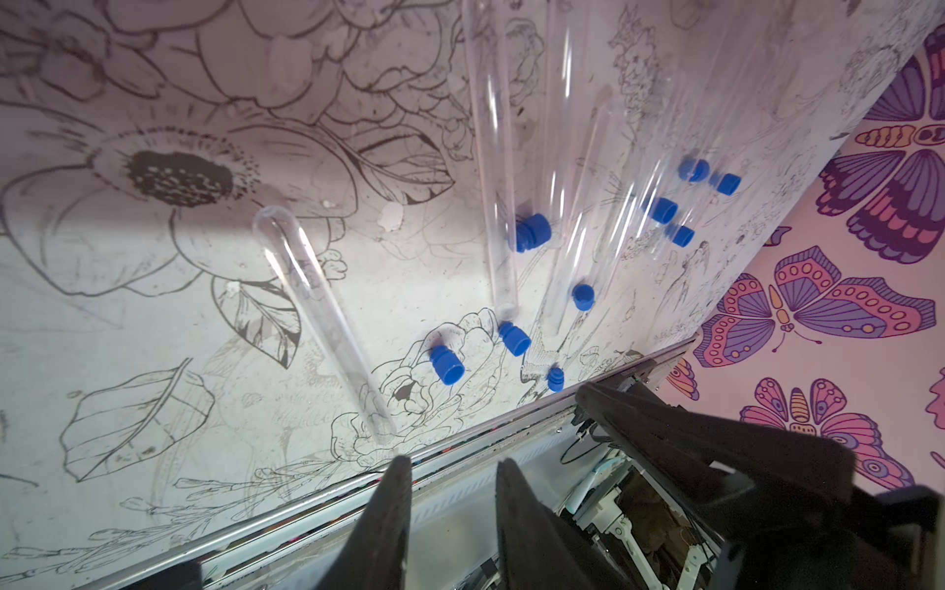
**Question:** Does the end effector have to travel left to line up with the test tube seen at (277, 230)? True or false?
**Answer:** True.

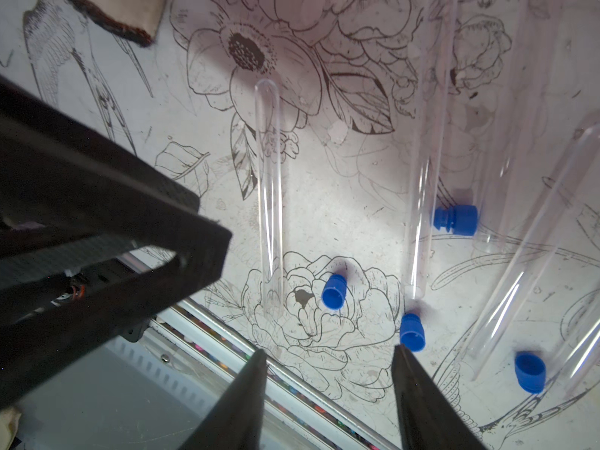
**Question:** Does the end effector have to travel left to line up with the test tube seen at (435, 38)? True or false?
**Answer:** False.

